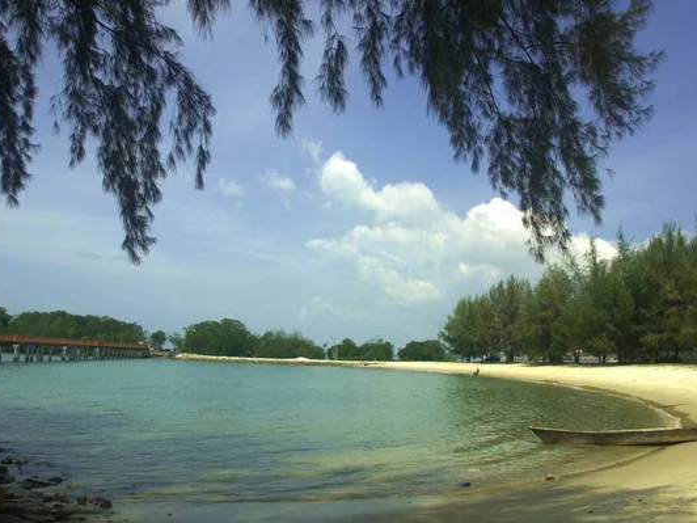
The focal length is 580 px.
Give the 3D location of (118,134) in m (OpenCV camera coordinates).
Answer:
(-2.49, -1.38, 6.20)

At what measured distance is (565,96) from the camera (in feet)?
18.2

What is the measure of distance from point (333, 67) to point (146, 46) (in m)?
2.05

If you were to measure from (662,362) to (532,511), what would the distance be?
147ft

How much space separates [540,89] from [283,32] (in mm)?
2505

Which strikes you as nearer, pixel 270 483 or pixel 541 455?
pixel 270 483

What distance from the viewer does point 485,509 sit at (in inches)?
328

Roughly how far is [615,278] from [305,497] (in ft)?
145

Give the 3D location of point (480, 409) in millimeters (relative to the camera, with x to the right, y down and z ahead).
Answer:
(6133, 6903, 26993)

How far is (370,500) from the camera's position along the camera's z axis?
31.6 feet

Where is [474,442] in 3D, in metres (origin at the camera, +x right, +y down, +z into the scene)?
(3.69, 5.29, 16.93)

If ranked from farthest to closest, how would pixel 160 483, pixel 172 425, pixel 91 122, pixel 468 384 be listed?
pixel 468 384
pixel 172 425
pixel 160 483
pixel 91 122

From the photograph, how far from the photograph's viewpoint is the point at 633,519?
7.03 metres

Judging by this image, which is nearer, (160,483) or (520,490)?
(520,490)

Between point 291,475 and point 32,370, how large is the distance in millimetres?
66743

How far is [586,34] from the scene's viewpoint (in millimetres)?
5141

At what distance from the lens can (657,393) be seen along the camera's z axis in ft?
99.6

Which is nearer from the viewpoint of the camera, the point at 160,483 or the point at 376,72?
the point at 376,72

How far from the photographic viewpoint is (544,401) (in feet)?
98.7

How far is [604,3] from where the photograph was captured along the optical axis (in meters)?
5.06

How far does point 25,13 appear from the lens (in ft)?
19.3

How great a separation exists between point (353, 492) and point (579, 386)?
116ft

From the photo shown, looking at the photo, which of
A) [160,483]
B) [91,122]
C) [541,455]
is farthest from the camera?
[541,455]
